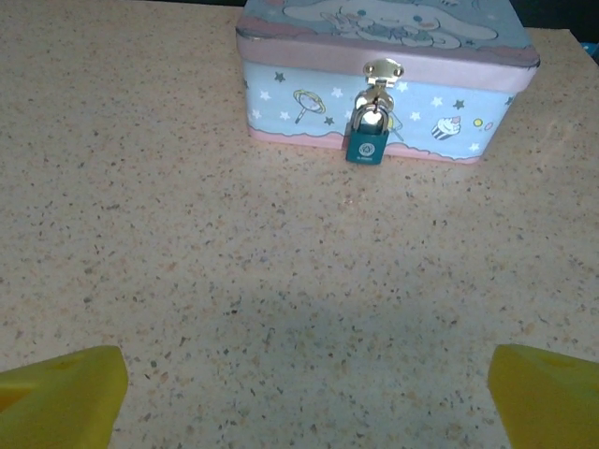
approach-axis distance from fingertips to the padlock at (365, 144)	17.7 cm.
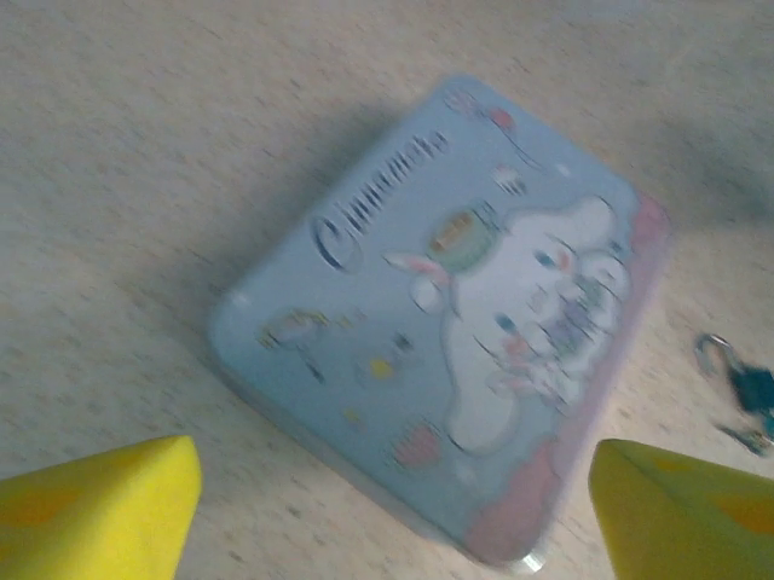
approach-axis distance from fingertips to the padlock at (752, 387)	15.9 cm.
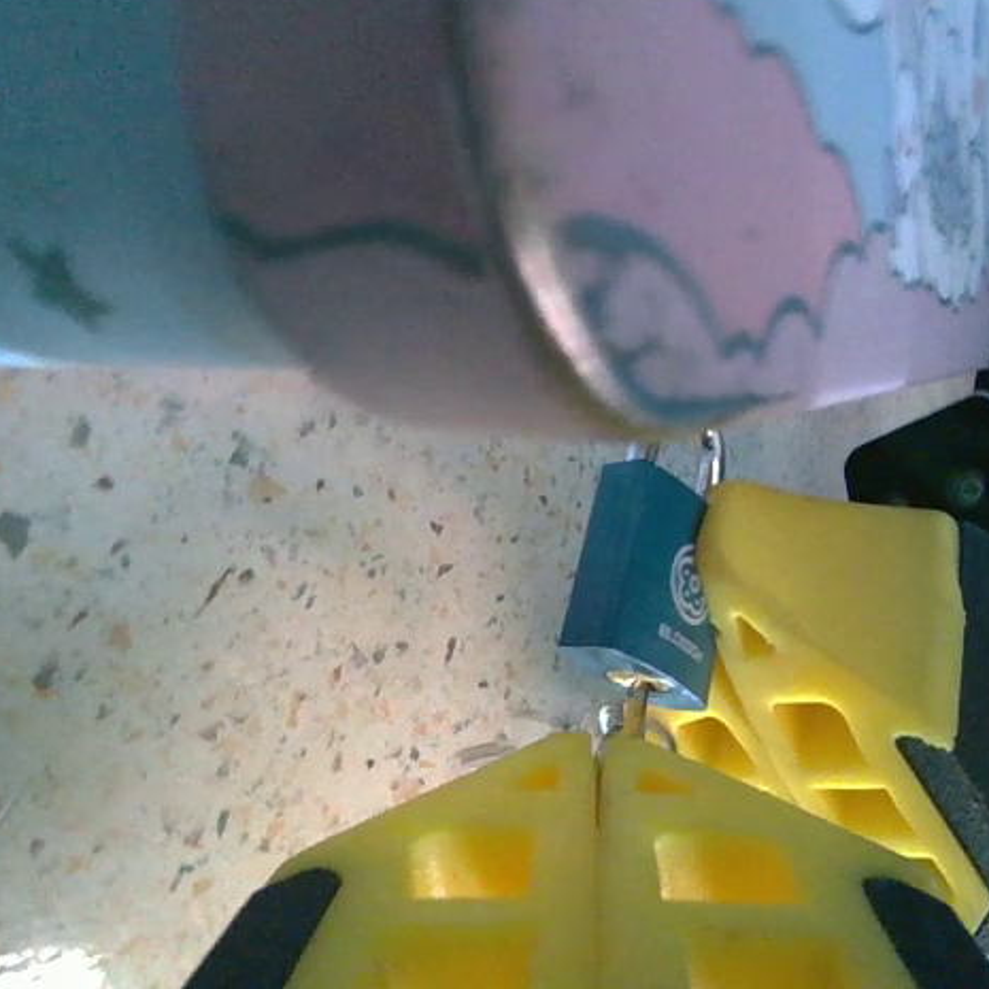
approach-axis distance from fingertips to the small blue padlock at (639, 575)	2.0 cm.
